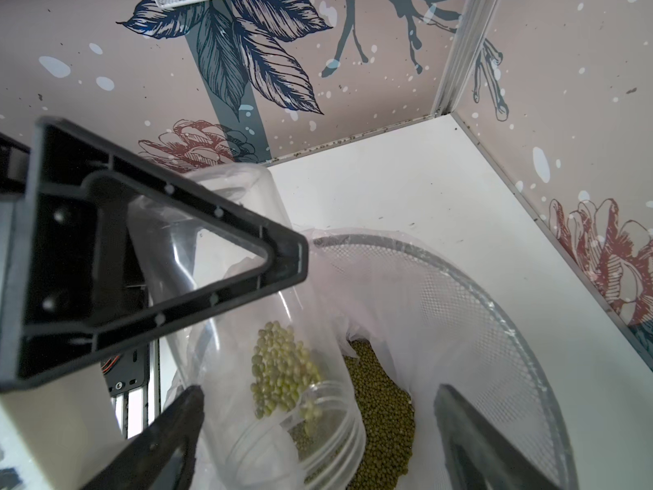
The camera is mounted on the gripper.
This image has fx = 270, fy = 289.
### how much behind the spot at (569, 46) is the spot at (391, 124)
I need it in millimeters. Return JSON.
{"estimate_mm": 291}

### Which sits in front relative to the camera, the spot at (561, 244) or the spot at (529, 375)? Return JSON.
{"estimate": "spot at (529, 375)"}

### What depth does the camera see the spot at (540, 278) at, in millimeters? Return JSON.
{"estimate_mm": 484}

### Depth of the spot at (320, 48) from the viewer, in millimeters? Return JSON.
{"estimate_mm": 519}

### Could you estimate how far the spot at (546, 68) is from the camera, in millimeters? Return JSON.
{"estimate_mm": 478}

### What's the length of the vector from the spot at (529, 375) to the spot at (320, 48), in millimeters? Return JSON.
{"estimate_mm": 563}

